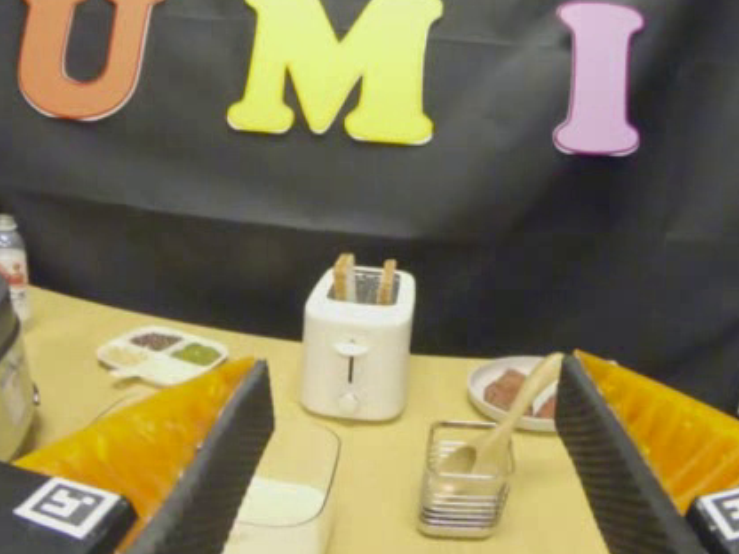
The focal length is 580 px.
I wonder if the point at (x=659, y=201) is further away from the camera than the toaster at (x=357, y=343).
yes
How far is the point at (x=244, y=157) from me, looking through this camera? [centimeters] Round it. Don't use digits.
ninety-two centimetres
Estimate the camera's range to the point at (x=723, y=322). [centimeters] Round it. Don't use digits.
ninety-five centimetres
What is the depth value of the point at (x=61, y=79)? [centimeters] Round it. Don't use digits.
eighty-six centimetres
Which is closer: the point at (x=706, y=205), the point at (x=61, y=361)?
the point at (x=61, y=361)
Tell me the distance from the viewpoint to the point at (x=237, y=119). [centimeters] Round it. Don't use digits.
ninety centimetres
